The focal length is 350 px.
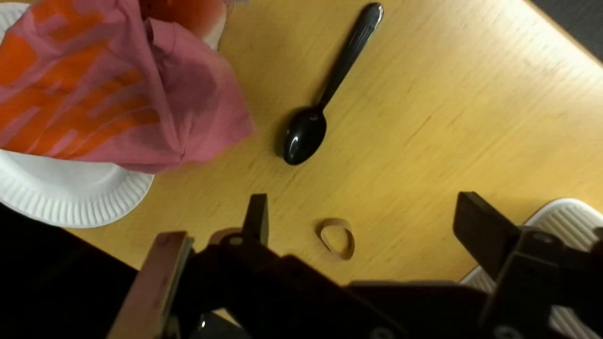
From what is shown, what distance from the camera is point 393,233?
1.225 feet

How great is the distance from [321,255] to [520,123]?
23.8cm

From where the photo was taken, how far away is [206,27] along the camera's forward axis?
10.31 inches

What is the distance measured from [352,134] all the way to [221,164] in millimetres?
137

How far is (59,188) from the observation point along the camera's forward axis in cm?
38.1

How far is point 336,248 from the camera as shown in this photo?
38.7 centimetres

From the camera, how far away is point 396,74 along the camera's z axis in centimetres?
30.9

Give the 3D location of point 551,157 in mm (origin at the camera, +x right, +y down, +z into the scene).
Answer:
(236, -11, 326)

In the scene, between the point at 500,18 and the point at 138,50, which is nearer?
the point at 138,50

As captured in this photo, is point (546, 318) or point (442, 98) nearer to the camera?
point (546, 318)

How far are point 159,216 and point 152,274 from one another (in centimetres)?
31.4

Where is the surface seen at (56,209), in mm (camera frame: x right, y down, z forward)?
(-272, 45, 385)

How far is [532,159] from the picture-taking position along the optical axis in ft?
1.077

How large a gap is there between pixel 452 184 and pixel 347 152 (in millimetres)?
110

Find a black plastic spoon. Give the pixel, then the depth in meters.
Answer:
(311, 123), 0.319 meters

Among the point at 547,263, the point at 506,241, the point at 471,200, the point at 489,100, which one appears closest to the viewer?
the point at 547,263

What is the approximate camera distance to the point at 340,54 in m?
0.306

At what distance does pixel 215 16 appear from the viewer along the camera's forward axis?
0.870 feet
